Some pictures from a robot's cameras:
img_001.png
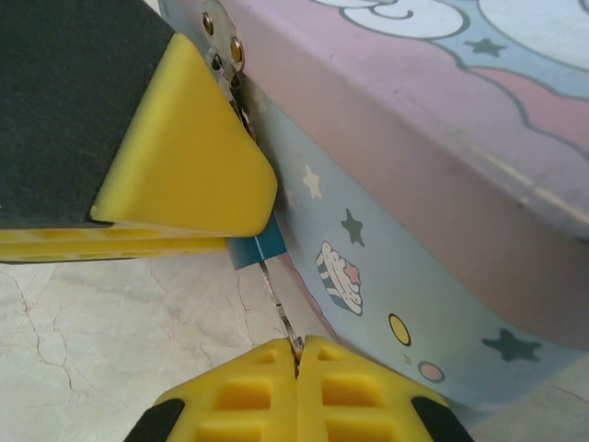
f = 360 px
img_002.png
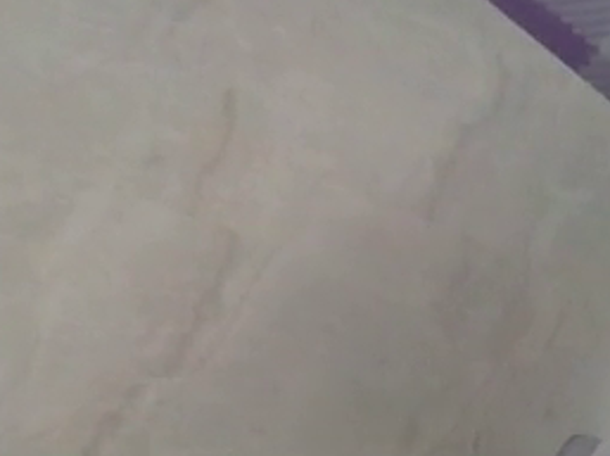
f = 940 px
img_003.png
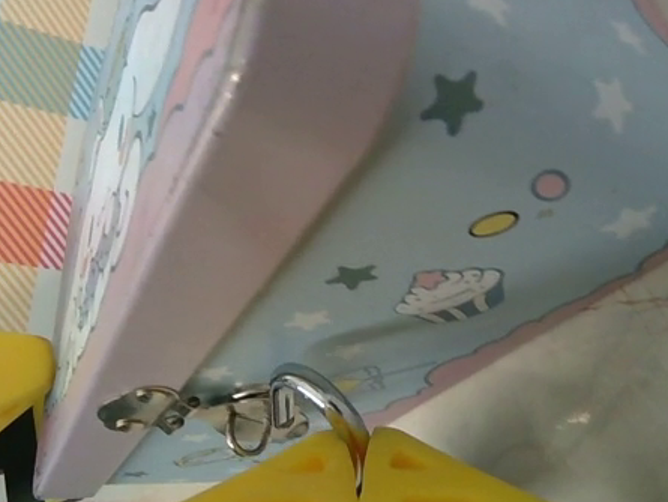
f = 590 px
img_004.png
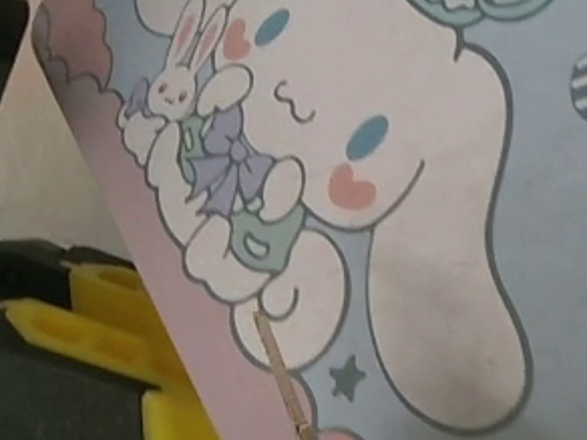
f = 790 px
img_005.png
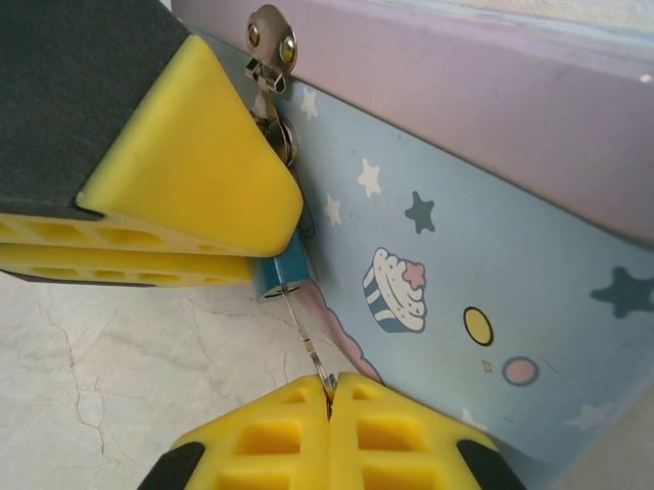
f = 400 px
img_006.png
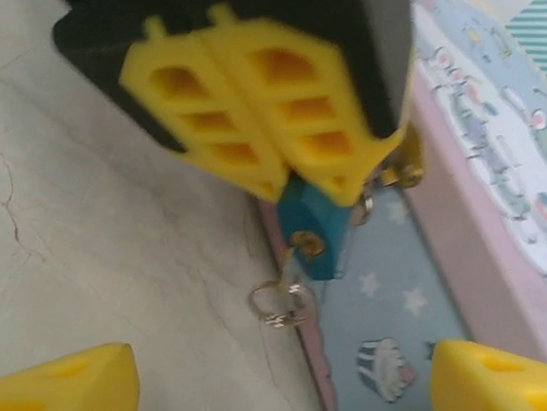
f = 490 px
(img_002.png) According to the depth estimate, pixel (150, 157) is 18 in from the camera.
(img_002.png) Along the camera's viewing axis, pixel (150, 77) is 19 in out.
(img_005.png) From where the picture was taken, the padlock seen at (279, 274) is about 3 in away.
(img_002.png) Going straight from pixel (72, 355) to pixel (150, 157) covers 5 in.
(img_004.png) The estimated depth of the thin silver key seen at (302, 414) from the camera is 5 in.
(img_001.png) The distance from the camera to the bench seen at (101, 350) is 6 in.
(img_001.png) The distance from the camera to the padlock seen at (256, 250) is 3 in.
